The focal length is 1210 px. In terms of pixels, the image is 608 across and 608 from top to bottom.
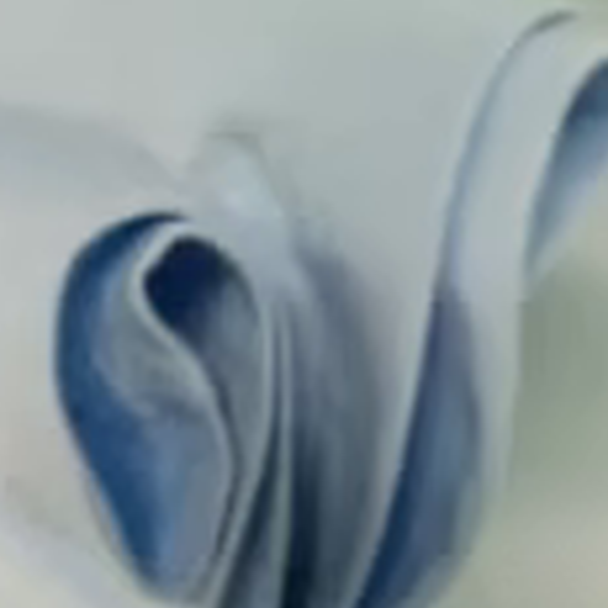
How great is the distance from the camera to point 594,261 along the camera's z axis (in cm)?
19.9

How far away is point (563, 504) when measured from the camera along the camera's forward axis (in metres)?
0.217

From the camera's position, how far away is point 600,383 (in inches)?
8.09

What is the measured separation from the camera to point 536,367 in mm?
210

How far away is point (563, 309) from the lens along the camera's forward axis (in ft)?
0.670

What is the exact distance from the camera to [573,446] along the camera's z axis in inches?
8.35

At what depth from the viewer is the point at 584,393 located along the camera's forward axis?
208mm

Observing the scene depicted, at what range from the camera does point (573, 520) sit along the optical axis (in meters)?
0.217
